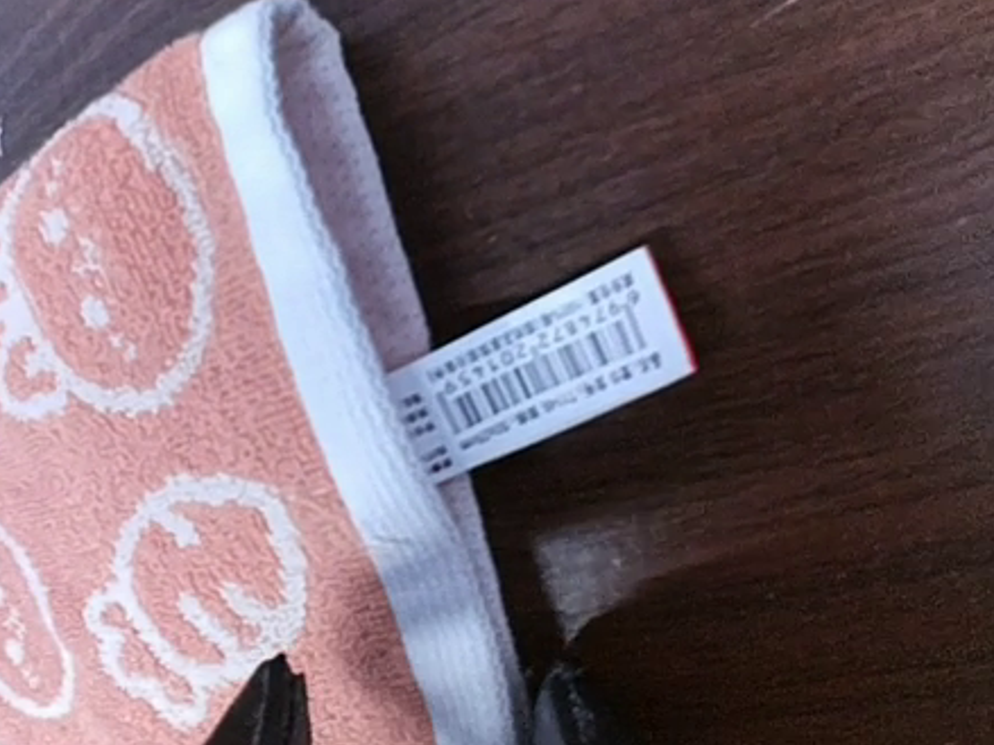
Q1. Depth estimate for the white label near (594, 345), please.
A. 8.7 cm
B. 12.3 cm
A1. A. 8.7 cm

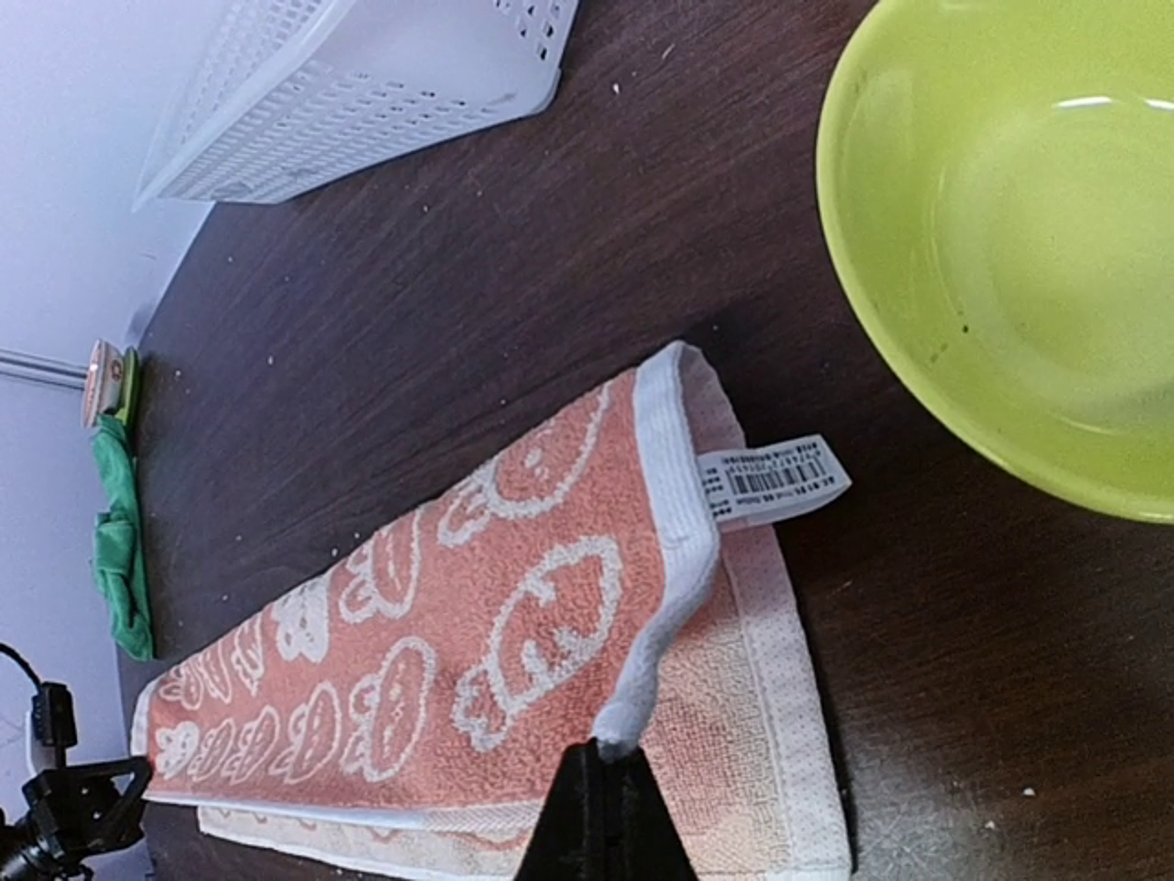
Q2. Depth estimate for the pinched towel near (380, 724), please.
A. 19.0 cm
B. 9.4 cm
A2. A. 19.0 cm

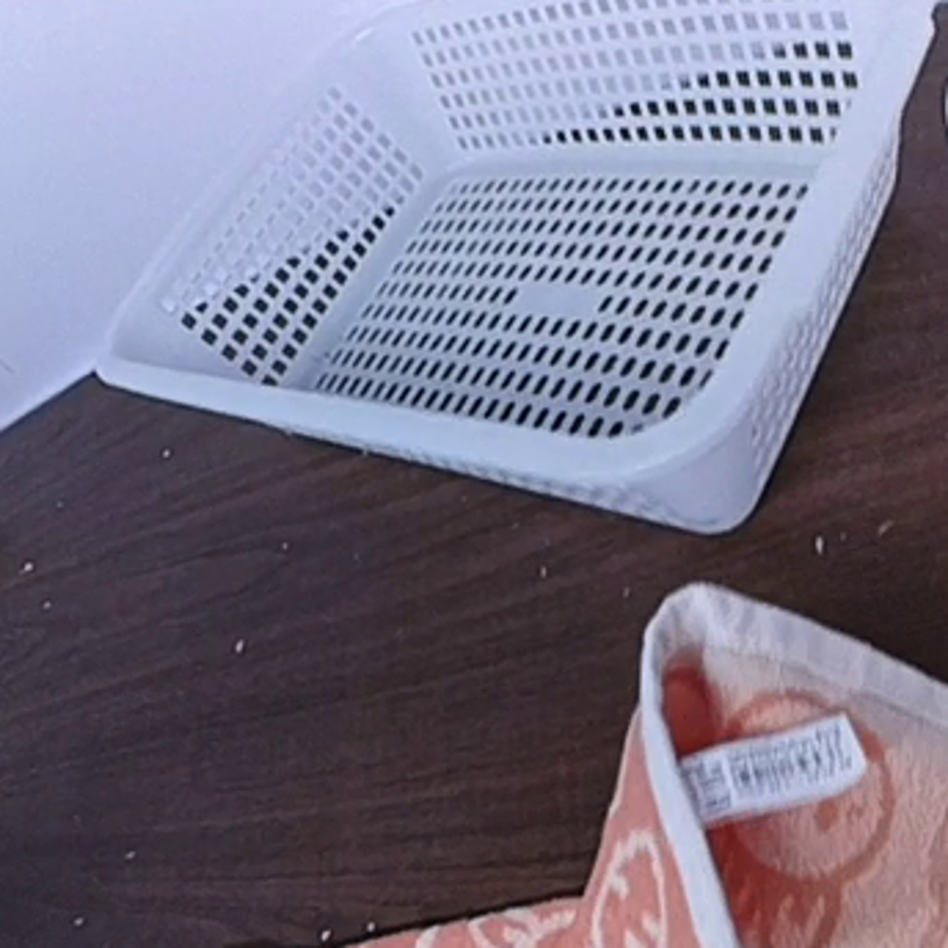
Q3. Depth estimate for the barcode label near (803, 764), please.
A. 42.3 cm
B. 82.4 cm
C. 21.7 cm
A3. C. 21.7 cm

